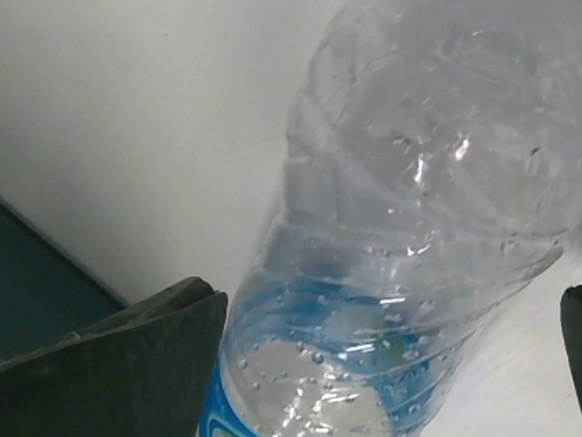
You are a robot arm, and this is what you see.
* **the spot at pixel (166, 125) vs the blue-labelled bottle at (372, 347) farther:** The spot at pixel (166, 125).
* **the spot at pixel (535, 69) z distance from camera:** 13.2cm.
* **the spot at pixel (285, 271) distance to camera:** 19.9cm.
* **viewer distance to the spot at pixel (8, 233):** 27.9cm.
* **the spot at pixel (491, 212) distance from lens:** 15.3cm.
